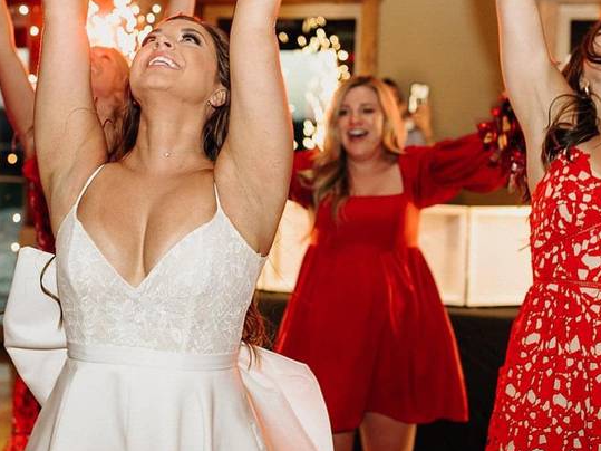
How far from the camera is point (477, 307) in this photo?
4.21 metres

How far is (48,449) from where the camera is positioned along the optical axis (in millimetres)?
1733

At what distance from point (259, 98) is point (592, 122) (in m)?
0.93

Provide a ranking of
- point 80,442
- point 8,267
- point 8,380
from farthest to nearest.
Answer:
1. point 8,267
2. point 8,380
3. point 80,442

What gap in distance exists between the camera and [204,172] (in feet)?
6.18

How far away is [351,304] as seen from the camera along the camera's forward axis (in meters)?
3.11

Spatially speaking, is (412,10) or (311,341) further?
(412,10)

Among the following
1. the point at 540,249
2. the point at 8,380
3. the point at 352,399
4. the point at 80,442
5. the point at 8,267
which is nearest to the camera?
the point at 80,442

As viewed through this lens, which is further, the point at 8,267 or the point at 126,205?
the point at 8,267

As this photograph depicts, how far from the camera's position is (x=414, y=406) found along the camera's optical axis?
3.11m

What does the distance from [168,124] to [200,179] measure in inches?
5.6

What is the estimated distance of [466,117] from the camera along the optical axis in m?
6.17

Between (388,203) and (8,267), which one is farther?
(8,267)

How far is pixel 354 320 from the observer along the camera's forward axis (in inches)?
122

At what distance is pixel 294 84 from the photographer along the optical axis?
654 cm

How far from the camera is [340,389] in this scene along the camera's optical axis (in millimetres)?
3054

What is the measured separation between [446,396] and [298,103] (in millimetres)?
3728

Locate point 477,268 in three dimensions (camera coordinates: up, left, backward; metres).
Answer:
(-0.17, -0.72, -4.18)

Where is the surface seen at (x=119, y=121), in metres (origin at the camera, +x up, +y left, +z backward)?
(0.28, 0.49, -2.71)

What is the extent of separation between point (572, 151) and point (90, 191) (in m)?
1.08

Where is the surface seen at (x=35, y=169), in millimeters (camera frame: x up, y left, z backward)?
(161, 761, -2846)

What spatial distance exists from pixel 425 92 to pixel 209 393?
4636 mm

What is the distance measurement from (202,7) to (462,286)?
3079 mm
